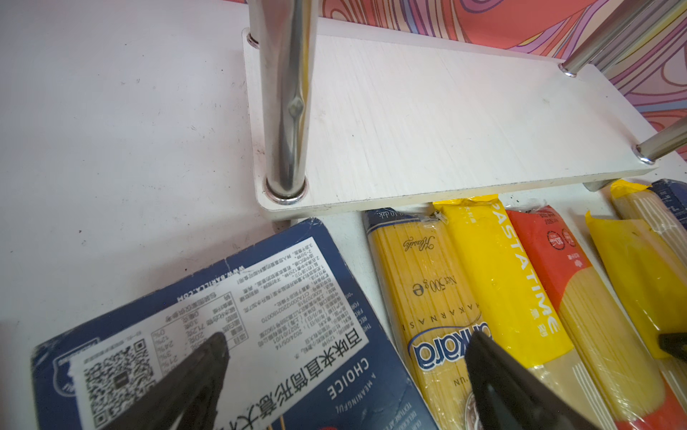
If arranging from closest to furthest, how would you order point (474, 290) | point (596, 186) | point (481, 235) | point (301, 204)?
1. point (301, 204)
2. point (474, 290)
3. point (481, 235)
4. point (596, 186)

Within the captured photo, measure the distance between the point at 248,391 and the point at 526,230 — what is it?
30.0 centimetres

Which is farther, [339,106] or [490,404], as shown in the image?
[339,106]

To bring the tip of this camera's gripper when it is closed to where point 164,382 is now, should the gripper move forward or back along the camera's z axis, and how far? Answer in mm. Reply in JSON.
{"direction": "back", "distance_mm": 25}

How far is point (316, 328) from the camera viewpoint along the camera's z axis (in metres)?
0.130

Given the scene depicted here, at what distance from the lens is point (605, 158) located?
0.299 meters

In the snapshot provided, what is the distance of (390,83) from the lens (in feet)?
0.853

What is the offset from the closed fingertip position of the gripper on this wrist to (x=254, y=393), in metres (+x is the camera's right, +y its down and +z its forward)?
(-0.042, 0.028, 0.015)

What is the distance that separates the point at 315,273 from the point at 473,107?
0.260 m

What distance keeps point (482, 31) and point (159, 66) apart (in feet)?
2.003

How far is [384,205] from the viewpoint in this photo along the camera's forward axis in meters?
0.203

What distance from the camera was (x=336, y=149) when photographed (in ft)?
0.656

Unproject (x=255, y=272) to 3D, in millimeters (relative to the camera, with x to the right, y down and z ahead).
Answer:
(-50, 32, 133)

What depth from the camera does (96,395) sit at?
0.097 metres

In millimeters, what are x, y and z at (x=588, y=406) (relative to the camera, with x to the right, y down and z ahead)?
(200, 150, 196)

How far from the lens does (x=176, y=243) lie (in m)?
0.198

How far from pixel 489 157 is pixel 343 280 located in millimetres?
199

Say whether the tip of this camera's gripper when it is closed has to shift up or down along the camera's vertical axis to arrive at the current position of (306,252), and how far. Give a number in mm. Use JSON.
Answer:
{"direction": "up", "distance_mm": 27}

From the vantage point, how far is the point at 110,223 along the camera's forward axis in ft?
0.634

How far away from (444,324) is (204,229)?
217 mm

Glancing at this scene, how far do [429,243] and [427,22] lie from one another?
475mm

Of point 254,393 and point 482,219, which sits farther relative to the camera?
point 482,219

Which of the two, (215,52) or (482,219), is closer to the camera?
(482,219)

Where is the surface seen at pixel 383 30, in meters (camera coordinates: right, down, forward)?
(0.075, -0.329, 0.468)

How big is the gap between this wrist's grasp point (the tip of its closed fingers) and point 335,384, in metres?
0.041

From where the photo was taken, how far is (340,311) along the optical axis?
0.450 ft

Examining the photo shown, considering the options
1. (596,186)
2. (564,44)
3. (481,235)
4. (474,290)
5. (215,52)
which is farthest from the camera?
(564,44)
